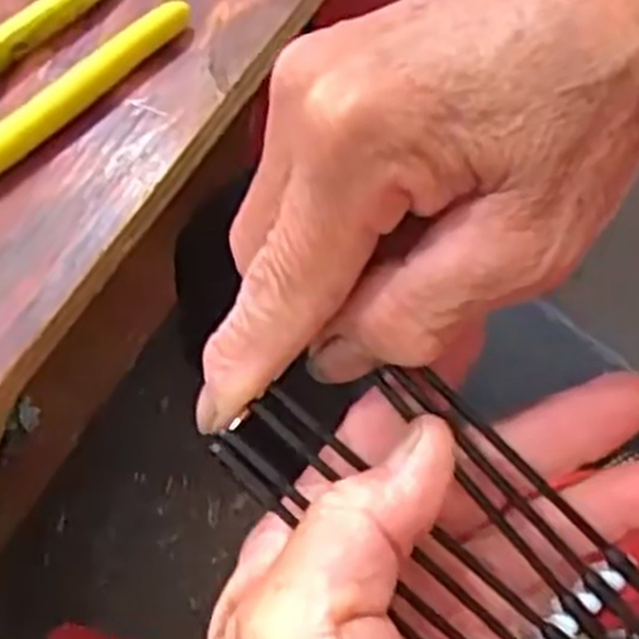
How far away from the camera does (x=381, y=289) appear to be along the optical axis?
0.205 meters

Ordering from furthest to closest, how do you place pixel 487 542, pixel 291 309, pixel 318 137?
1. pixel 487 542
2. pixel 291 309
3. pixel 318 137

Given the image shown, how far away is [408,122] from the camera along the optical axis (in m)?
0.178

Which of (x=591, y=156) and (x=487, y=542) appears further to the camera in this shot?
(x=487, y=542)

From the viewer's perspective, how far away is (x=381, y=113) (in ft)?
0.581

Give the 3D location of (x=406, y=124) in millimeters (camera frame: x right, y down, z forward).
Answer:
(17, -38, 178)

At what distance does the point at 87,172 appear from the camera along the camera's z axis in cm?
32.6

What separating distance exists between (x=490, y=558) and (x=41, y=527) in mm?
836

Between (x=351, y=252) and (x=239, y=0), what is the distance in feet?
0.662

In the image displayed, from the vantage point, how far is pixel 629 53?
0.613ft

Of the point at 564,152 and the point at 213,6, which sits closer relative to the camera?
the point at 564,152

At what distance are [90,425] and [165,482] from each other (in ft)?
0.377

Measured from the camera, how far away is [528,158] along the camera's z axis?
7.28 inches

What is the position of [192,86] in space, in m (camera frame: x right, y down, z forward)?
(-0.048, -0.088, 0.345)

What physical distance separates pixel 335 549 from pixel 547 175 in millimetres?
89

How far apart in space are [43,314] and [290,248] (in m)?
0.140

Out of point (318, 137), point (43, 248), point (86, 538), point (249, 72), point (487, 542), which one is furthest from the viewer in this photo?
point (86, 538)

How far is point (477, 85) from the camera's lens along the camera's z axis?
181mm

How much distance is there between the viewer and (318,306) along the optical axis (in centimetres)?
20.2

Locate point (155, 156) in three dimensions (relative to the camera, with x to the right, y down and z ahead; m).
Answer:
(-0.061, -0.060, 0.334)

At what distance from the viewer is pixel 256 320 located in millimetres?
206

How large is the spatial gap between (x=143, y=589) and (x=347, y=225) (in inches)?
35.83

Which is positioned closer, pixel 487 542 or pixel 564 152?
pixel 564 152
